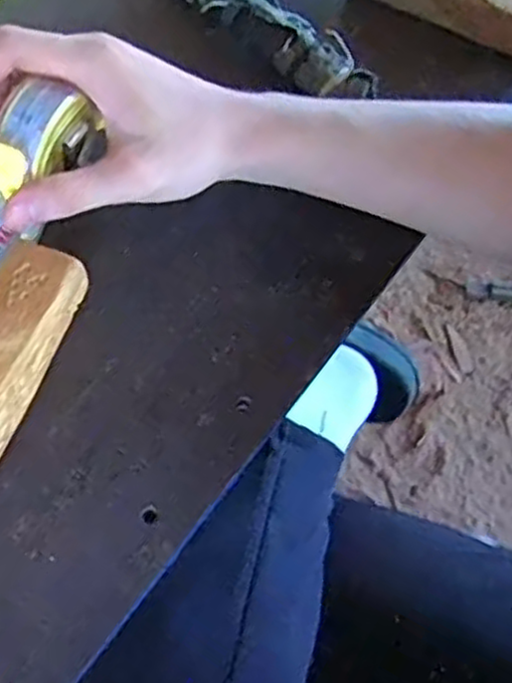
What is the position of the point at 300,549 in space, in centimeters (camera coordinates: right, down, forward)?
(2.8, 13.2, 49.3)

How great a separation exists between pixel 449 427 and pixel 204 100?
0.895m

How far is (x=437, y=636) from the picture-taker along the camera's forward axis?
0.515m

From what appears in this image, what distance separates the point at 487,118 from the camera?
39.4 cm

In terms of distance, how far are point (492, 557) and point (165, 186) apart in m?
0.343

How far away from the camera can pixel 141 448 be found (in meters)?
0.360

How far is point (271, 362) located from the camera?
1.271 ft

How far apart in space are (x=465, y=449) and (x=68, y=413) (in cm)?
89.8

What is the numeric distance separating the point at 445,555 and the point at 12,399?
33.1 cm

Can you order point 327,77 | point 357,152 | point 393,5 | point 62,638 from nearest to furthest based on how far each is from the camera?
1. point 62,638
2. point 357,152
3. point 327,77
4. point 393,5

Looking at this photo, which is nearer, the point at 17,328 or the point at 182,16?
the point at 17,328

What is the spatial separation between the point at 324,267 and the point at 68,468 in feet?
0.554

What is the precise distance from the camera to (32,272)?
35.3 centimetres

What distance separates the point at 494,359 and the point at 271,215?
891 millimetres

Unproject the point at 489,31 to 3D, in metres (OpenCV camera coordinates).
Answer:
(0.144, -0.193, 0.476)

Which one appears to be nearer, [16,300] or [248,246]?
[16,300]

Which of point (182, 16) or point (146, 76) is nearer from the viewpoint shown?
point (146, 76)

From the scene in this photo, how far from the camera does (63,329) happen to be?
14.38 inches

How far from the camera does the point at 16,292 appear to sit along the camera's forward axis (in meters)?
0.347

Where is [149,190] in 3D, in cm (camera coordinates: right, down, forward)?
(-5.1, -7.2, 35.4)

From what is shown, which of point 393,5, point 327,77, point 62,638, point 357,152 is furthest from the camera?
point 393,5

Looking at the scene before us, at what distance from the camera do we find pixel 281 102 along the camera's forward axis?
1.273 ft

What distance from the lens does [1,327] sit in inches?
13.26
